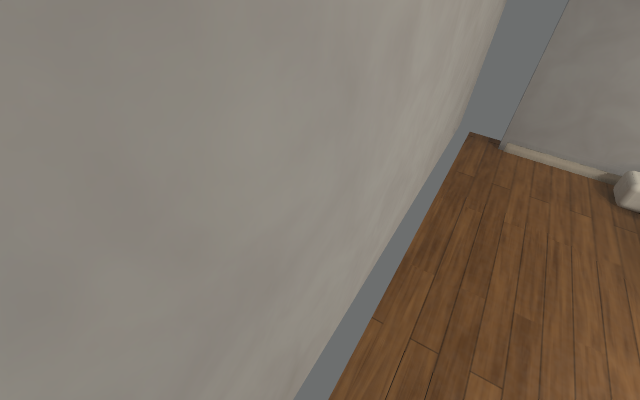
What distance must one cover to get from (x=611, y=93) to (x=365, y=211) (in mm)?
2586

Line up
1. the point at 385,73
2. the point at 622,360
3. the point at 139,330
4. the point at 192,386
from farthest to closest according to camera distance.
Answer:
the point at 622,360 → the point at 385,73 → the point at 192,386 → the point at 139,330

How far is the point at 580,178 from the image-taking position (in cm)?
284.3

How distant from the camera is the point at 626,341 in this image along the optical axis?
65.40 inches

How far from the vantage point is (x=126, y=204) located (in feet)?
1.01

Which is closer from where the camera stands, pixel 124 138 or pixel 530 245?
pixel 124 138

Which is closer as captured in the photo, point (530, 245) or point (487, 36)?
point (530, 245)

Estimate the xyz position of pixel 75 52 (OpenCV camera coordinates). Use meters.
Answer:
(-0.167, -0.101, 0.226)

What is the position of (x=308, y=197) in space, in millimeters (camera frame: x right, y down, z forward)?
(-24, -5, 679)

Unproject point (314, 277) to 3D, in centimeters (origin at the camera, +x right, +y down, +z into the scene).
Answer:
(-1.6, 21.9, 93.7)

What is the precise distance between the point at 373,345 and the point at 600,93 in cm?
262.2

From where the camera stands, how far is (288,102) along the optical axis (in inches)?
18.88

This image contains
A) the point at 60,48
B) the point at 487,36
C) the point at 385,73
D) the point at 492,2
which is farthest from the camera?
the point at 487,36

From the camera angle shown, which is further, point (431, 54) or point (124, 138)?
point (431, 54)

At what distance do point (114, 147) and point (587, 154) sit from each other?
3.51 m

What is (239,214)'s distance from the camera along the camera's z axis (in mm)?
480

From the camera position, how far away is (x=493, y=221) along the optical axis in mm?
2304

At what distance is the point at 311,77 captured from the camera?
0.51 m

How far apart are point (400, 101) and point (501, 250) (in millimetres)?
1525

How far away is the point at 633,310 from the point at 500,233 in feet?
2.46

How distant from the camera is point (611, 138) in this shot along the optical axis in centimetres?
265.7

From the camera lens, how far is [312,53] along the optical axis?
48.6 cm

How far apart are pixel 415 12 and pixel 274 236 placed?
25.86 inches
